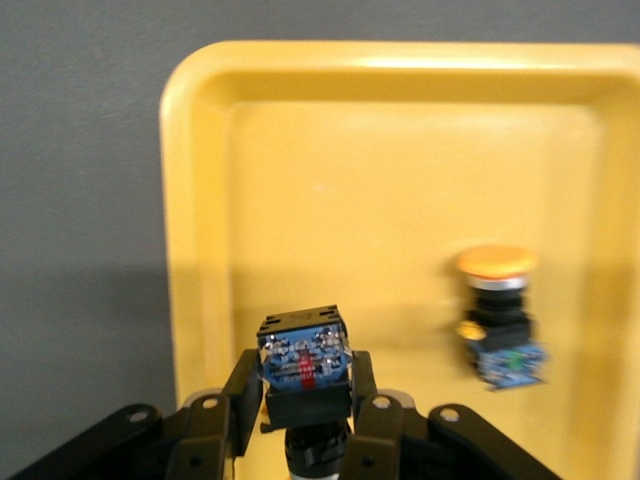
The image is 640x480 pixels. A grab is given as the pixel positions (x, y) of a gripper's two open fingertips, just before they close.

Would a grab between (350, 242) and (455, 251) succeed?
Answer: No

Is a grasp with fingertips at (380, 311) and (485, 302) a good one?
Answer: No

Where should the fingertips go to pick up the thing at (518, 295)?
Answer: [[435, 323], [539, 302]]

